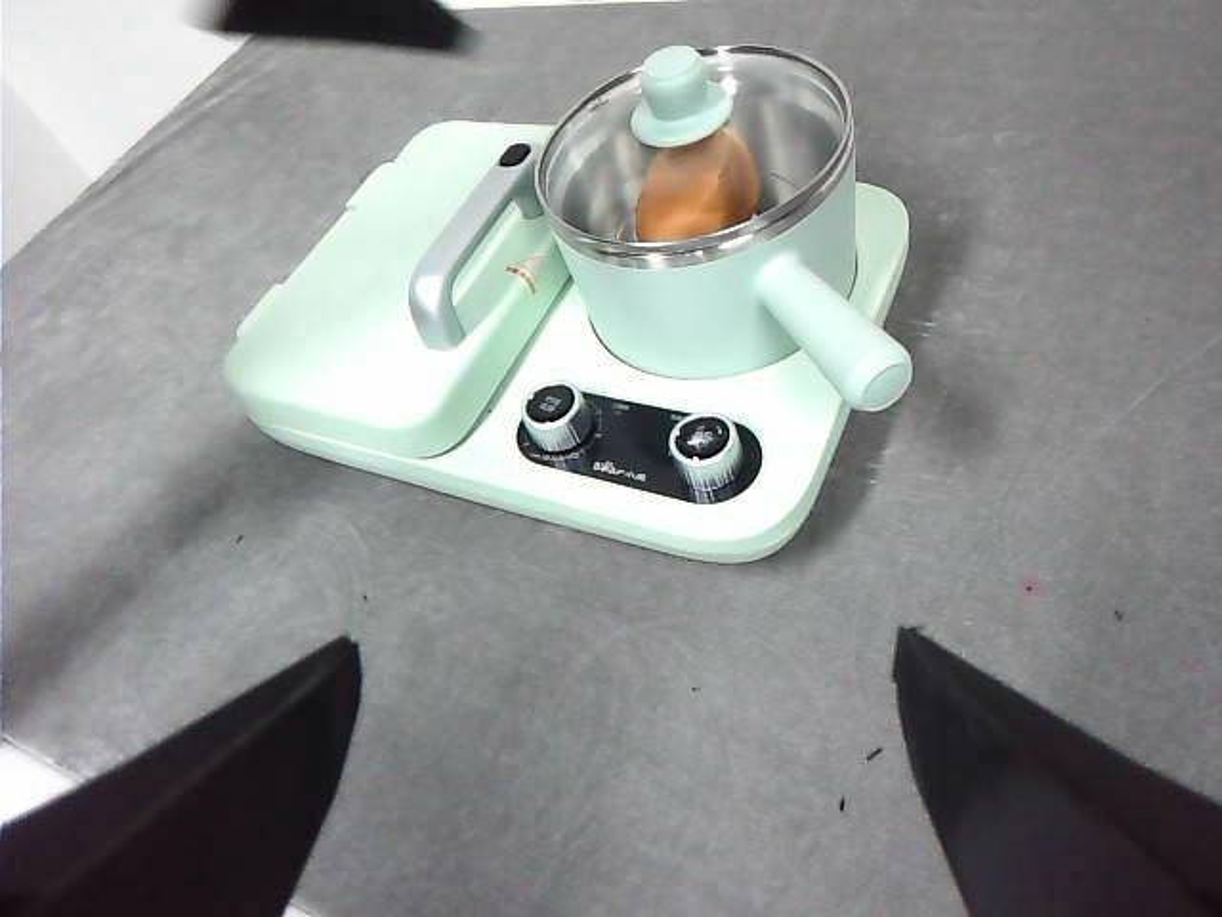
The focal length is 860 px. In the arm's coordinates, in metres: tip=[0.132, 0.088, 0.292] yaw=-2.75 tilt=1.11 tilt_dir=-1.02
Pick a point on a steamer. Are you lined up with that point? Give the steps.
Steamer: at (716, 268)
Spot straight below the gripper: below the image
Offset right in the image ≈ 0.001 m
Offset up in the image ≈ 0.262 m
Image right, in the arm's axes = (cos(yaw), sin(yaw)) = (cos(-2.75), sin(-2.75)) = (-0.924, -0.382)
Image up, in the arm's axes = (-sin(yaw), cos(yaw)) = (0.382, -0.924)
Move = offset right · image right + offset up · image up = 0.001 · (-0.924, -0.382) + 0.262 · (0.382, -0.924) = (0.099, -0.242) m
Target = tip + move = (0.132, 0.088) + (0.099, -0.242) = (0.231, -0.154) m
Length of the move = √(0.099² + (-0.242)²) = 0.261 m
Lined up (within 0.02 m)? 0.261 ≥ 0.02, so no
